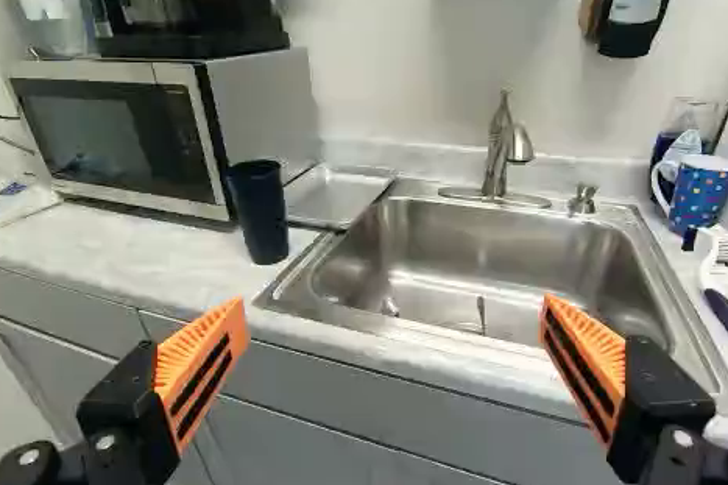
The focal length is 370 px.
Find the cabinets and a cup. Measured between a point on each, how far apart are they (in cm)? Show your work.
Cabinets: pixel (300, 481), depth: about 69.8 cm
Cup: pixel (257, 209), depth: about 60.5 cm
Offset in the image plane: about 51.0 cm
Depth offset = 69.8 - 60.5 = 9.3 cm
Total distance = sqrt(offset in the image plane^2 + depth offset^2) = sqrt(51.0^2 + 9.3^2) = 51.8 cm
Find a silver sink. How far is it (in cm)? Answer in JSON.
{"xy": [501, 275], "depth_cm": 87.1}
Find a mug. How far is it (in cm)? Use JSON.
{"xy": [700, 195], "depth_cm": 66.8}
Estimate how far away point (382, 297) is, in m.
0.854
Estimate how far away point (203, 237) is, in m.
0.740
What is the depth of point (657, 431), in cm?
10.9
